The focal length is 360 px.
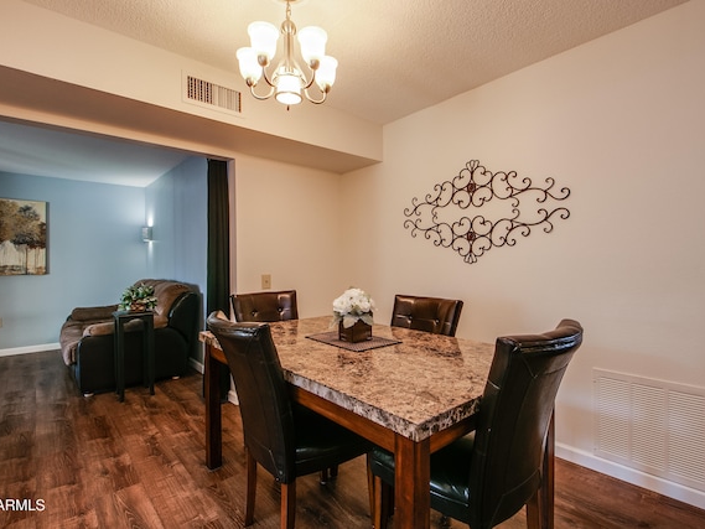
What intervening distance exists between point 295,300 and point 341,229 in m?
1.26

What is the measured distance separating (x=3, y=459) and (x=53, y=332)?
135 inches

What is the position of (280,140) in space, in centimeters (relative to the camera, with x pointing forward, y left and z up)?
(276, 55, 94)

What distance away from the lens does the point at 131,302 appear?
11.1 ft

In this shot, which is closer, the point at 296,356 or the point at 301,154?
the point at 296,356

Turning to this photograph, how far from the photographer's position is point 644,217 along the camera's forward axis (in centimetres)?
193

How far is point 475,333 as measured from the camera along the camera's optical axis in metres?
2.67

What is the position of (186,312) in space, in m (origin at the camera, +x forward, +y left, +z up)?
(3.85, 1.76, -0.51)

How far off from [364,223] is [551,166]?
1.72 metres

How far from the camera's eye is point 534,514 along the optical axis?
4.35ft

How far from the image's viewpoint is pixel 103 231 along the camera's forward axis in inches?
210

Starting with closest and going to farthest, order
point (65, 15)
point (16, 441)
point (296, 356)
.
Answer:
1. point (296, 356)
2. point (65, 15)
3. point (16, 441)

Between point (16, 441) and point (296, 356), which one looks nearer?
point (296, 356)

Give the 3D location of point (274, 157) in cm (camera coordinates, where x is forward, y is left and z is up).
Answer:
(320, 69, 94)

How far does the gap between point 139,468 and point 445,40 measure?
10.0ft

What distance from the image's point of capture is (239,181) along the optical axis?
3045 millimetres

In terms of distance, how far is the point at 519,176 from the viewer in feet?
7.92

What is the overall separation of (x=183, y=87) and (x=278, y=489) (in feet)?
7.83

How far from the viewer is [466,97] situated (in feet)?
8.91

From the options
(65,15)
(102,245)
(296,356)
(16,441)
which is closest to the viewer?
(296,356)

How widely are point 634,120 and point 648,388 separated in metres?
1.43

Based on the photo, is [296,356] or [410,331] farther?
[410,331]

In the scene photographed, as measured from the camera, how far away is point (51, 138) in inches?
135
